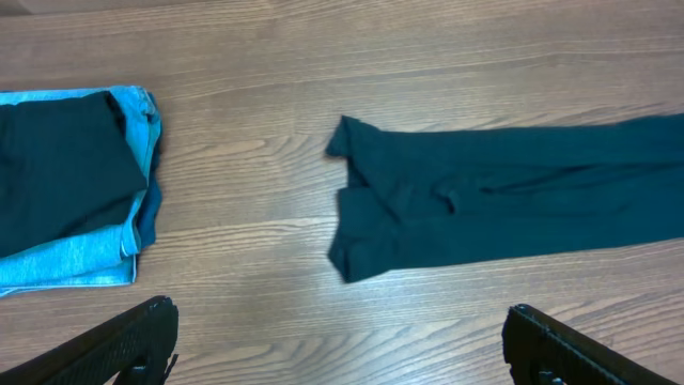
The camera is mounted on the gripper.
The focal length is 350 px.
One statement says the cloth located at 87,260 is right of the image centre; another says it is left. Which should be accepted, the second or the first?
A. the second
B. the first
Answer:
A.
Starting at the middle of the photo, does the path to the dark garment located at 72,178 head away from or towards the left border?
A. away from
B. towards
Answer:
B.
